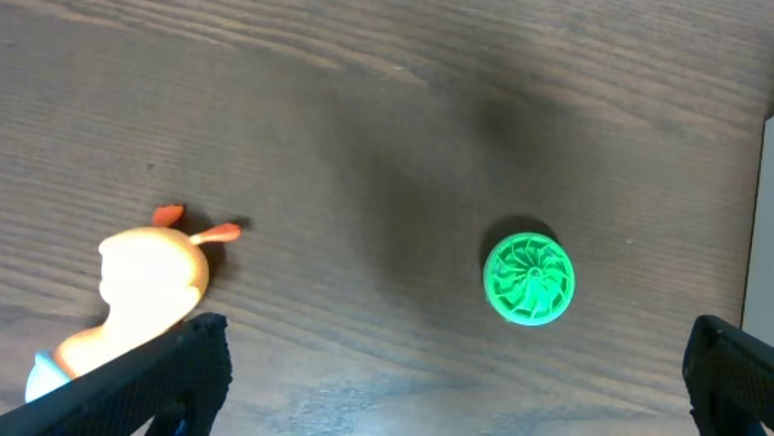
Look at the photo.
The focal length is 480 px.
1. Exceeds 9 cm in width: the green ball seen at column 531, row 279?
No.
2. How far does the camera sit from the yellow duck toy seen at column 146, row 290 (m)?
0.249 m.
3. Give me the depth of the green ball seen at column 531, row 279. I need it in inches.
Around 10.5 in.
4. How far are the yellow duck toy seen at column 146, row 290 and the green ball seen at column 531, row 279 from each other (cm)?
My estimate is 20.6 cm.
